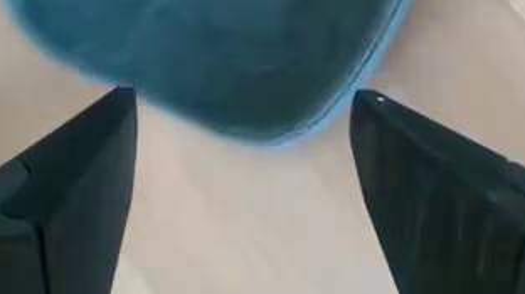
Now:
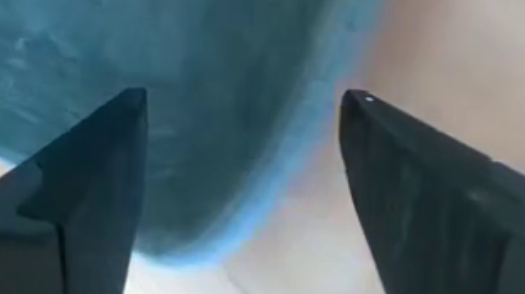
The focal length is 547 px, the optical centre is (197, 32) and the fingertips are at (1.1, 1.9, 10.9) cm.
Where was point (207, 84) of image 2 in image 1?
[297, 42]
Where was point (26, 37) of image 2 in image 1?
[156, 6]
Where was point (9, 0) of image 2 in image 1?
out of view
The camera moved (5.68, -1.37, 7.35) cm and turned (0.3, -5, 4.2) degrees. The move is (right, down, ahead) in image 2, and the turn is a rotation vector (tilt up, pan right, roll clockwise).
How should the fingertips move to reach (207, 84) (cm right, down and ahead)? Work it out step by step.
In image 1: (297, 42)
Lens distortion: small
Without the rotation = (297, 42) rotated by (-0.3, 5, -4.2) degrees = (348, 36)
Shift in x = 348 - 207 = 141 px
Pixels from centre = 348 - 197 = 151 px
Depth = (focal length × move right - pixels from centre × move ahead) / shift = (547 × 5.68 - 151 × 7.35) / 141 = (3106.96 - 1109.85) / 141 = 1997.11 / 141 = 14.2 cm
Right of the camera = (x - centre x) × depth / focal length = (207 - 197) × 14.2 / 547 = 0.3 cm
Down from the camera = (y - centre y) × depth / focal length = (84 - 32) × 14.2 / 547 = 1.3 cm
Offset = (right, down, depth) - fingertips = (0.3, 1.3, 14.2) - (1.1, 1.9, 10.9) = (-0.8, -0.6, 3.3) cm
Between the fingers? no
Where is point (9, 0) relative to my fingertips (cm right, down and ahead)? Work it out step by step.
In image 1: out of view, so can't triangulate
Depth by eye ≈ 15.3 cm
Right of the camera = (x - centre x) × depth / focal length = (9 - 197) × 15.3 / 547 = -5.3 cm
Down from the camera = (y - centre y) × depth / focal length = (0 - 32) × 15.3 / 547 = -0.9 cm
Offset = (right, down, depth) - fingertips = (-5.3, -0.9, 15.3) - (1.1, 1.9, 10.9) = (-6.4, -2.8, 4.4) cm
Between the fingers? no
